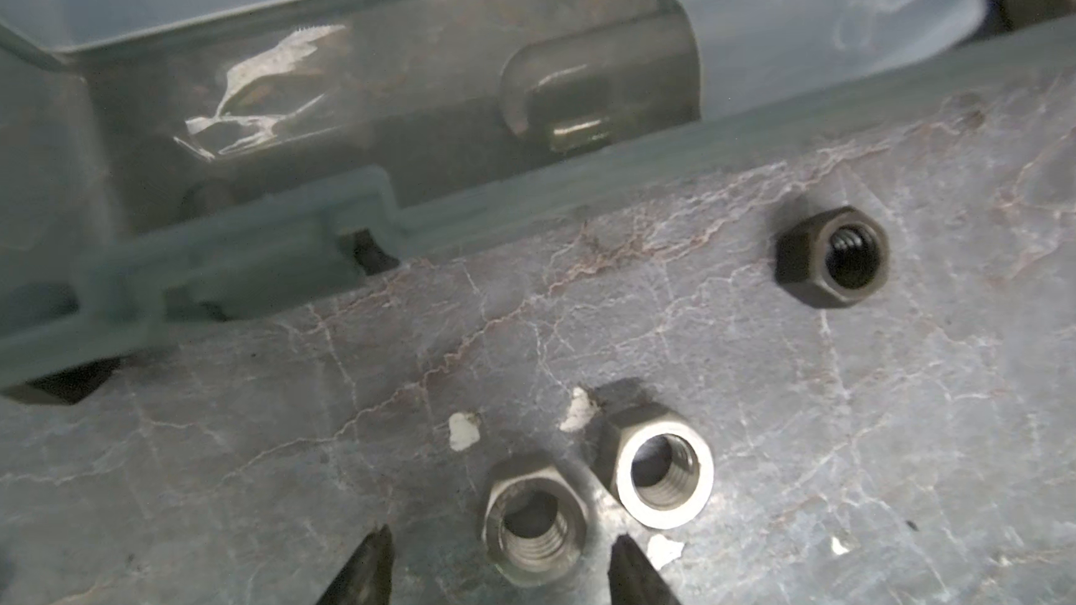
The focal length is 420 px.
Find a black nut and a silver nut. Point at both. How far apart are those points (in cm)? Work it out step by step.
Black nut: pixel (832, 253), depth ≈ 10.6 cm
Silver nut: pixel (654, 466), depth ≈ 10.6 cm
Gap across the image ≈ 6.8 cm
Depth gap = 10.6 - 10.6 = 0.0 cm
Total distance = sqrt(gap across the image^2 + depth gap^2) = sqrt(6.8^2 + 0.0^2) = 6.8 cm
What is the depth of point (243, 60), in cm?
9.7
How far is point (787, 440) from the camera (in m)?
0.11
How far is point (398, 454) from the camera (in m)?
0.10
